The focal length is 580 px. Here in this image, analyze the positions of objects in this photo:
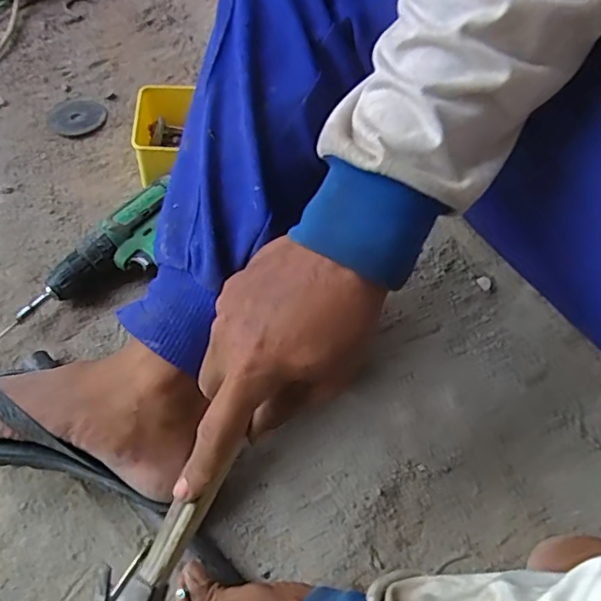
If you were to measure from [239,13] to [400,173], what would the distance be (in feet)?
0.693

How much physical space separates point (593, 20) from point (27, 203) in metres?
0.585

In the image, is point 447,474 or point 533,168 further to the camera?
point 447,474

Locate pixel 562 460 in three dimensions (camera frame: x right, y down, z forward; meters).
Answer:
(0.233, 0.144, 0.554)

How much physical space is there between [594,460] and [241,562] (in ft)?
1.077

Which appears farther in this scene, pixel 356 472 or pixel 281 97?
pixel 356 472

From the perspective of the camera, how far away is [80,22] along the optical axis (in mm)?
857

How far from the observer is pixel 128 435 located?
0.425 meters

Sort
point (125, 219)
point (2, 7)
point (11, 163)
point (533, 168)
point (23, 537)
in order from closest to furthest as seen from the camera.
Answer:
point (533, 168) < point (23, 537) < point (125, 219) < point (11, 163) < point (2, 7)

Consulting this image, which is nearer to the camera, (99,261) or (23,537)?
(23,537)

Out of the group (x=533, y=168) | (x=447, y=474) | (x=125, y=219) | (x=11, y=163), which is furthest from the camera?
(x=11, y=163)

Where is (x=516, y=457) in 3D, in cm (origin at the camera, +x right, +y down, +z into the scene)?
(19.3, 14.2, 55.4)

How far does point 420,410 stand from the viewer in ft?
1.852

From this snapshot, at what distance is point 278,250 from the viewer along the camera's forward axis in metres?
0.344

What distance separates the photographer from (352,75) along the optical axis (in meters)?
0.417

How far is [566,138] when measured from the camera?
1.235ft

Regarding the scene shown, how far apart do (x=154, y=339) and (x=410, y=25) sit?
0.266 metres

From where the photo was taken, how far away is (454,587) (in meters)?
0.368

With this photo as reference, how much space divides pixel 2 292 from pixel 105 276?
11.7cm

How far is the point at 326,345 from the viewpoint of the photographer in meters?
0.308

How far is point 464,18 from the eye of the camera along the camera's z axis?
11.73 inches

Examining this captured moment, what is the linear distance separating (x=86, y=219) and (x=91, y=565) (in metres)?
0.372

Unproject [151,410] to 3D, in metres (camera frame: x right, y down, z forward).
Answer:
(-0.114, 0.083, 0.426)
